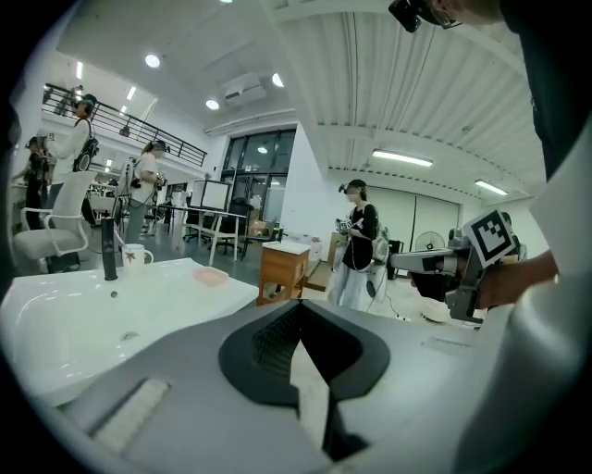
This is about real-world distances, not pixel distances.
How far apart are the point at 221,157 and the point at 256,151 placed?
1.666 m

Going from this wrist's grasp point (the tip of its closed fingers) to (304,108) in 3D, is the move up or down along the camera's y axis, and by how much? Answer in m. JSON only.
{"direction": "up", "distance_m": 1.779}

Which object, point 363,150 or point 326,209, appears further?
point 326,209

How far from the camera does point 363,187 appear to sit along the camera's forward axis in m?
1.232

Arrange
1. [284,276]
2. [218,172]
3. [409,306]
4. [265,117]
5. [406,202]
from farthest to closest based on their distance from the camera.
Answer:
[218,172]
[265,117]
[406,202]
[409,306]
[284,276]

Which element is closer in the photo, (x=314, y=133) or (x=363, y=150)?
(x=314, y=133)

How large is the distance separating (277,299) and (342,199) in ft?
11.185

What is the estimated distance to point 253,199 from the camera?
200.23 inches

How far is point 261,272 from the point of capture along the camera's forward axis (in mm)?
1420

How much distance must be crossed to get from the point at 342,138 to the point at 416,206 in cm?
314.1

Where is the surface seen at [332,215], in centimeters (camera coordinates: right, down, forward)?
(105.9, -55.0, 407.0)

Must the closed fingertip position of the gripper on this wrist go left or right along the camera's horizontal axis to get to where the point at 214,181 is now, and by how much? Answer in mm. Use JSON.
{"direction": "left", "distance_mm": 1281}

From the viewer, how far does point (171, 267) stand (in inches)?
16.44

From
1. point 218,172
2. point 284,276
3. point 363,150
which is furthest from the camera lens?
point 218,172

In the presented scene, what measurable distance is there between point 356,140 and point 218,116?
606.9 centimetres

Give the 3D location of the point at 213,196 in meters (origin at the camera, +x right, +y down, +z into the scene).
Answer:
(-1.270, -0.562, 1.906)

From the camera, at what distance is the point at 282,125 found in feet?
14.823

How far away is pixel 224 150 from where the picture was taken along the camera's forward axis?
17.483 feet

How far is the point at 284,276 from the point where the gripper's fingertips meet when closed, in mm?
1293

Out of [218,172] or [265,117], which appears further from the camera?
[218,172]

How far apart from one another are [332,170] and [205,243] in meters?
3.991

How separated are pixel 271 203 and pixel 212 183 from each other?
3.197m

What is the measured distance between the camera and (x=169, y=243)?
2139 millimetres

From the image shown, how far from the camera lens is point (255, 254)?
281.5 centimetres

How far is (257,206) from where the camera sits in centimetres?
505.3

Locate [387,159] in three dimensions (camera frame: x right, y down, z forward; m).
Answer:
(2.127, -1.748, 2.743)

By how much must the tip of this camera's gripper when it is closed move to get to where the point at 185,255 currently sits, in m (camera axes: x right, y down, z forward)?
(-1.728, 0.292, 1.705)
